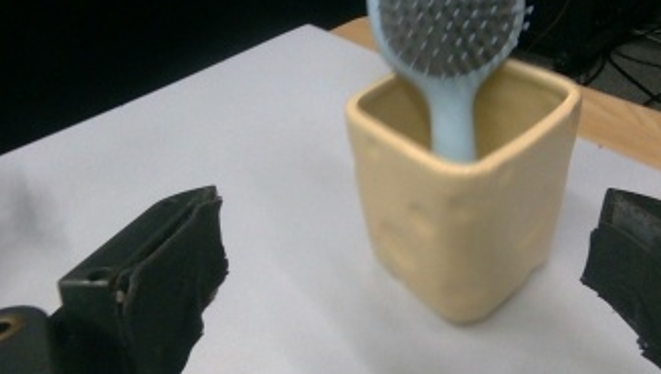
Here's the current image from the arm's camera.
Taking point x=247, y=182 as the reference, point x=136, y=65 is farther away by 0.33 metres.
Point x=251, y=11 has a depth from the camera of 0.72 metres.
The photo places point x=423, y=128 at a depth of 0.24 metres.
The camera sees point x=49, y=205 at a depth of 0.38 metres.
Point x=554, y=249 sits 0.25 metres from the camera.
Relative to the camera, point x=150, y=166 sits at a depth of 0.40 metres.
